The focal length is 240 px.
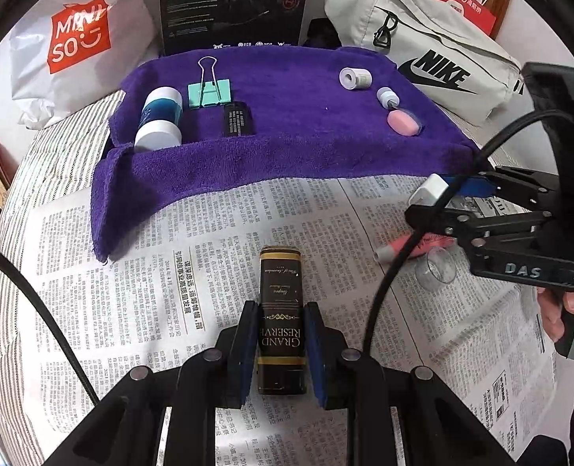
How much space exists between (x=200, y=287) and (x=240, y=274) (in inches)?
0.94

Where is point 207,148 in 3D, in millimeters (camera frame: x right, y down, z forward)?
(-46, -50, 130)

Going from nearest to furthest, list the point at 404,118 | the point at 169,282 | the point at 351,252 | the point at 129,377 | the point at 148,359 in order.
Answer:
the point at 129,377, the point at 148,359, the point at 169,282, the point at 351,252, the point at 404,118

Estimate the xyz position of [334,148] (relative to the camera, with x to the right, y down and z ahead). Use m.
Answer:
(0.032, -0.056, 0.152)

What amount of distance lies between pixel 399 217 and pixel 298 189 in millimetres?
79

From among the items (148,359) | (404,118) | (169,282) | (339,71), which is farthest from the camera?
(339,71)

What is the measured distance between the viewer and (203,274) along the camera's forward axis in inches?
5.08

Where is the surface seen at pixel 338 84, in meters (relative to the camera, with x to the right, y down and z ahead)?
(0.065, -0.188, 0.261)

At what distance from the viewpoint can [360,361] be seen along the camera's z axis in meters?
0.072

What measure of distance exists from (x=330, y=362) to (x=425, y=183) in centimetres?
14.9

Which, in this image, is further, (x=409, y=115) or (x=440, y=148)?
(x=409, y=115)

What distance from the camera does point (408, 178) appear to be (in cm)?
19.4

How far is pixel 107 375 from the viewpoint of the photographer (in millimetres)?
88

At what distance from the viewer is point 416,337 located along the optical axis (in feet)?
0.401

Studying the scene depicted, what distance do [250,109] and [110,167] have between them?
141 millimetres

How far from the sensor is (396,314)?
12.9 cm

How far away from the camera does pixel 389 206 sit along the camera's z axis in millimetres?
173

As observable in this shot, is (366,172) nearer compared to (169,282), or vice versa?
(169,282)

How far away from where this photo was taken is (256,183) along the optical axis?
16.7cm

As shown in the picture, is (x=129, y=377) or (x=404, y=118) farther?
(x=404, y=118)

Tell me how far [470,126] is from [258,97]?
373 mm

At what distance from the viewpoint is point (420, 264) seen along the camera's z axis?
5.90 inches

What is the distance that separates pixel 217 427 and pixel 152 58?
1.379ft
